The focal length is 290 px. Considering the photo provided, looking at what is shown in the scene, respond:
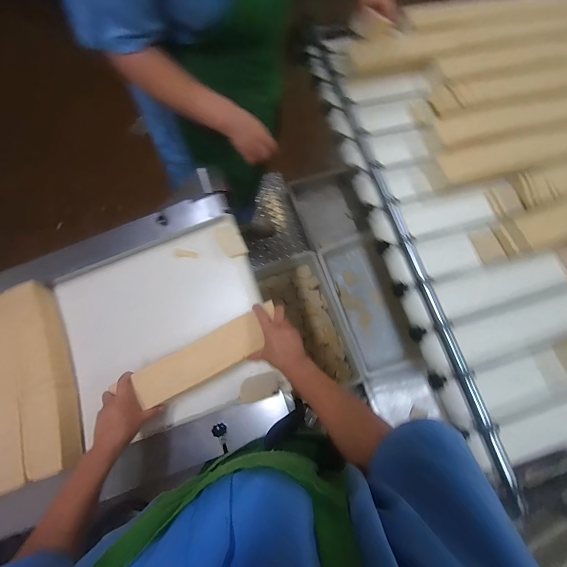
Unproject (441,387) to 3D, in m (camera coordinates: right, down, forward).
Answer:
(0.279, 0.184, 0.515)

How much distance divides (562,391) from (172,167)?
1039 mm

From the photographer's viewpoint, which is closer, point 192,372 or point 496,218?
point 192,372

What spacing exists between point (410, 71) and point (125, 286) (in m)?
0.90

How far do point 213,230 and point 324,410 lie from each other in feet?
1.48

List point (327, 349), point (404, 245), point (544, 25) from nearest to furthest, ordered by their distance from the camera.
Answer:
point (404, 245)
point (544, 25)
point (327, 349)

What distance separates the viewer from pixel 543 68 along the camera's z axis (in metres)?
0.74

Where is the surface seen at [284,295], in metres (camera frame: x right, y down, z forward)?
(0.006, 0.062, 1.472)

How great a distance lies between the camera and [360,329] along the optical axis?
1498mm

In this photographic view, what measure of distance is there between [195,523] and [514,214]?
2.583ft

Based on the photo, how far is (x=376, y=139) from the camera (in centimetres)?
68.5

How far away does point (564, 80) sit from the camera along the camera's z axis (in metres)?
0.72

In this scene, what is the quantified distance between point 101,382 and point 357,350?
3.488ft

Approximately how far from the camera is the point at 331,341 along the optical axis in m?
1.40

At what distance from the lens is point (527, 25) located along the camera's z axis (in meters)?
0.78

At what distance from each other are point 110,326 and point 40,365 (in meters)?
0.15

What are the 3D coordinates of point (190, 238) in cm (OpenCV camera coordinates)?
(-21.5, -10.3, 67.2)

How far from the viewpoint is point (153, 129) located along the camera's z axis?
30.41 inches

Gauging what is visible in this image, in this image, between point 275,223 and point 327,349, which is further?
point 275,223

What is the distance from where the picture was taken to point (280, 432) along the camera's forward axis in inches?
19.13

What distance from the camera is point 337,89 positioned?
0.75 m

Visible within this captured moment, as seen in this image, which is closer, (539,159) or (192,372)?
(192,372)

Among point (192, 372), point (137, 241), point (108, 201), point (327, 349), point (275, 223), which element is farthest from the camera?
point (108, 201)
